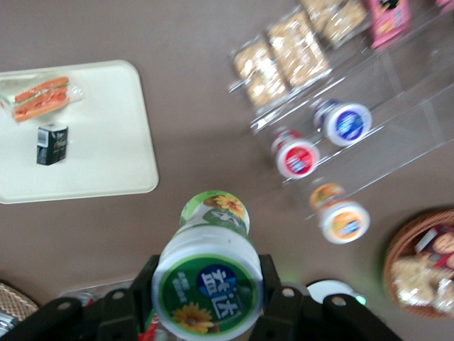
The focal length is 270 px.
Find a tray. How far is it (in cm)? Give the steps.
Location: (109, 161)
Opposite edges: (68, 66), (79, 197)
Apparent size = √((79 - 68)² + (197 - 66)²) = 131 px
Physical size ≈ 27.3 cm
Distance = focal length · physical size / apparent size = 270 · 27.3 / 131 = 56.3 cm
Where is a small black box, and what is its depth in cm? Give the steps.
Location: (52, 135)
Opposite edges: (50, 164), (53, 124)
Apparent size = √((53 - 50)² + (164 - 124)²) = 40 px
Physical size ≈ 7.8 cm
Distance = focal length · physical size / apparent size = 270 · 7.8 / 40 = 52.6 cm
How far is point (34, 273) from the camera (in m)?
0.68
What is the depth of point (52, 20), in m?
0.49
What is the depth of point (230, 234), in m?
0.14
